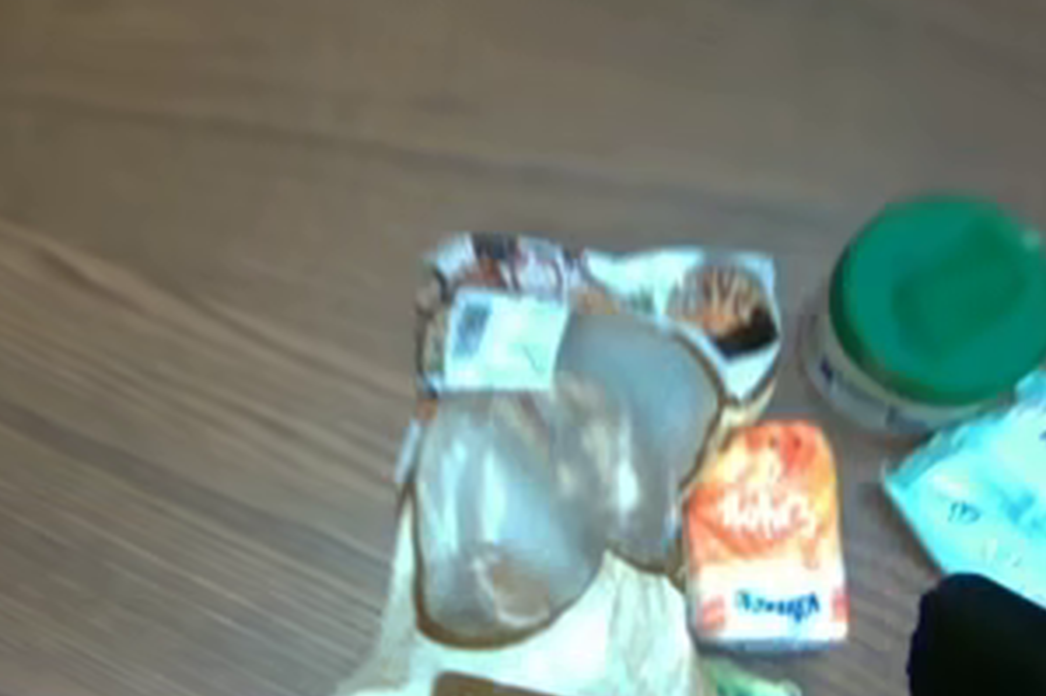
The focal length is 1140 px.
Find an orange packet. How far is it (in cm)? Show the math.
Pixel: (767, 571)
Opposite edges: (753, 426), (772, 649)
Span in the image = sqrt((772 - 753)^2 + (649 - 426)^2) = 224 px
True span: about 7.5 cm
Distance = focal length * true span / span in the image = 1140 * 7.5 / 224 = 38.2 cm
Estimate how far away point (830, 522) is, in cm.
38.7
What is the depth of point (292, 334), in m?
0.475
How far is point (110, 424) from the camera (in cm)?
47.7
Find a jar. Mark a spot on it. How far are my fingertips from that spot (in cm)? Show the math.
Where the fingertips would meet: at (369, 628), depth: about 9.5 cm
Jar: at (935, 316), depth: about 35.1 cm
Ahead = object depth - fingertip depth = 35.1 - 9.5 = 25.6 cm
Right of the fingertips: about 17.5 cm
Down from the fingertips: about -0.2 cm
Distance = sqrt(ahead^2 + right^2 + down^2) = sqrt(25.6^2 + 17.5^2 + (-0.2)^2) = 31.0 cm
